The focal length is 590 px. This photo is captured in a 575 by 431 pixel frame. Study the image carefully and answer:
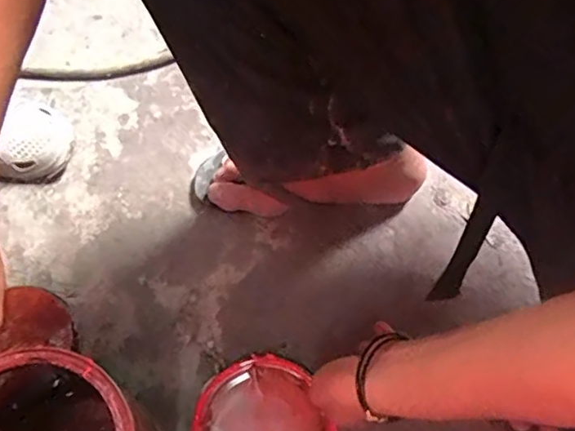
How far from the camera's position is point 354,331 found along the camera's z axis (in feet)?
2.173

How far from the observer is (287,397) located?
603 millimetres

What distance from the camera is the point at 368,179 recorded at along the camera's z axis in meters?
0.661

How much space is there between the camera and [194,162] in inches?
29.34

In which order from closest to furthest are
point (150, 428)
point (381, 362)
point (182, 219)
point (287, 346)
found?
point (381, 362), point (150, 428), point (287, 346), point (182, 219)

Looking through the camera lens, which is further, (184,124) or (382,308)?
(184,124)

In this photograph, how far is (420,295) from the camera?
2.219ft

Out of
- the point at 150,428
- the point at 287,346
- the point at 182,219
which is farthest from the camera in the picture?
the point at 182,219

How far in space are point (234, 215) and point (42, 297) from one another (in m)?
0.246

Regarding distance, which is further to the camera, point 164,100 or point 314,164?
point 164,100

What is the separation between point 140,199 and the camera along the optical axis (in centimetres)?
72.8

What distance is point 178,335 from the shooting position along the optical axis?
2.130 feet

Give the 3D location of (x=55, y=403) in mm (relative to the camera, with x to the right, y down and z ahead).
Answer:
(-237, 193, 568)

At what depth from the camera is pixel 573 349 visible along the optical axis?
0.300 meters

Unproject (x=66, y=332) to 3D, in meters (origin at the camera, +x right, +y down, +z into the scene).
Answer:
(-0.252, 0.134, 0.642)

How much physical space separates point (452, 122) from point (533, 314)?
0.125m

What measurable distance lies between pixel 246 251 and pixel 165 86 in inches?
10.38

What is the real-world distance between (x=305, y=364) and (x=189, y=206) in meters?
0.241

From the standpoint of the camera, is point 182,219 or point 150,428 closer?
point 150,428

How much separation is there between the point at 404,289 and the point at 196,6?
40.4 centimetres

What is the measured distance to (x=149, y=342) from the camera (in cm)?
65.4

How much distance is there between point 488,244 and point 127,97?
497mm

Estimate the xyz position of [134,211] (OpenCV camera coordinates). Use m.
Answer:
(-0.192, -0.005, 0.722)
